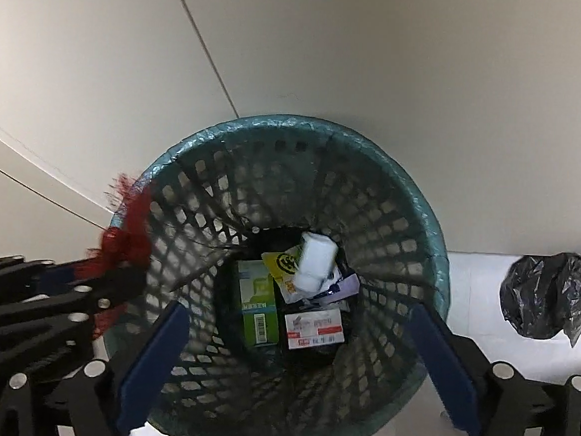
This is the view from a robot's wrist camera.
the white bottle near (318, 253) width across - 42 mm
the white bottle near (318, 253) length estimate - 81 mm
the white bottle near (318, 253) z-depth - 372 mm
